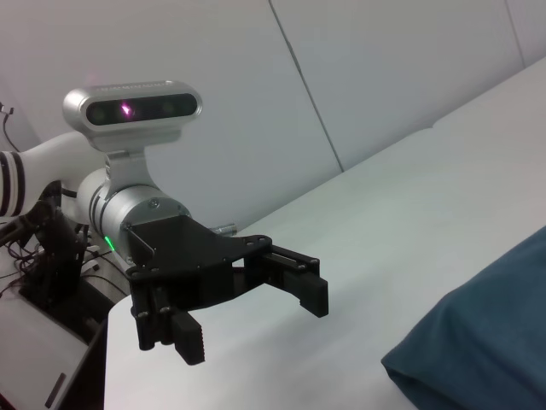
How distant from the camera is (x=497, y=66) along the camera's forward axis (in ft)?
3.05

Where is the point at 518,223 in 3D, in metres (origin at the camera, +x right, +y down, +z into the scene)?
(0.225, 0.014, 0.489)

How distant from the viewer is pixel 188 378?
1.696 ft

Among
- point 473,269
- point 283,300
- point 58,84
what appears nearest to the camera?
point 473,269

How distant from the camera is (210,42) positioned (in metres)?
0.78

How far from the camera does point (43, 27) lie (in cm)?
70.8

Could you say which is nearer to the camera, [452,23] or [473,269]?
[473,269]

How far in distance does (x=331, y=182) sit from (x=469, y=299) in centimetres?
51.2

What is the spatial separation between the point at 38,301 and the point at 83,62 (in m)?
1.36

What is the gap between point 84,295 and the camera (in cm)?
201.9

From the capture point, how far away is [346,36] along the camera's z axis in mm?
841

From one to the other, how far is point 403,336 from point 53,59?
0.59m

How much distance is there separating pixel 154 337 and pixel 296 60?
0.62 metres

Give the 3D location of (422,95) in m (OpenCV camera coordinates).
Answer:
(0.252, -0.196, 0.906)

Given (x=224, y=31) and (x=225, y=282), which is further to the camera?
(x=224, y=31)

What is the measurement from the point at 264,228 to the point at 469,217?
1.119 feet

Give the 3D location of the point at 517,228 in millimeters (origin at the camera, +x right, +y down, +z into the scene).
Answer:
(221, 19, 482)

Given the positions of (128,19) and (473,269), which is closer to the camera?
(473,269)

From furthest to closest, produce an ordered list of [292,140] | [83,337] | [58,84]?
[83,337]
[292,140]
[58,84]

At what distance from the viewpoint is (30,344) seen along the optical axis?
179.3cm

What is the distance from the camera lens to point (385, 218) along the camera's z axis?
63.2cm

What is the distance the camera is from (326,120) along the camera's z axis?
869 millimetres

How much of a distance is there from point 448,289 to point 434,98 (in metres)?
0.55
